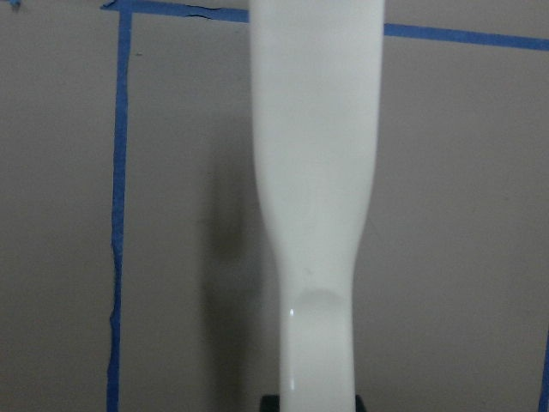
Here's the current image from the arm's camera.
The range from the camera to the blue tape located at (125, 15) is 12.5 inches.
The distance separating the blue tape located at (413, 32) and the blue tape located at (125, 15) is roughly 9.4 inches.
